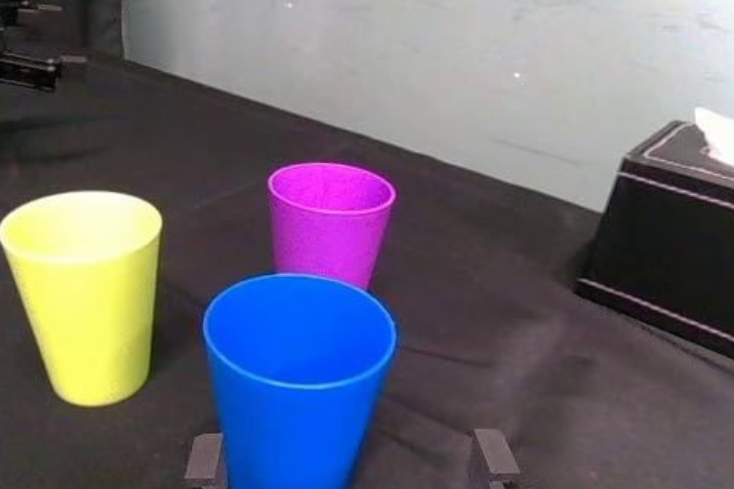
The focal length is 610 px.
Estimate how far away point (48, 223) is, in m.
0.27
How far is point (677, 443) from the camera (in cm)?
28.1
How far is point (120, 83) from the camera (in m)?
0.74
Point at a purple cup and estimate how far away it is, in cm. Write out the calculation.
Pixel: (337, 237)
Opposite edges: (271, 210), (383, 232)
Apparent size = √((383 − 271)² + (232 − 210)²) = 114 px
Actual size ≈ 5.6 cm
Distance = focal length × actual size / apparent size = 610 × 5.6 / 114 = 30.0 cm
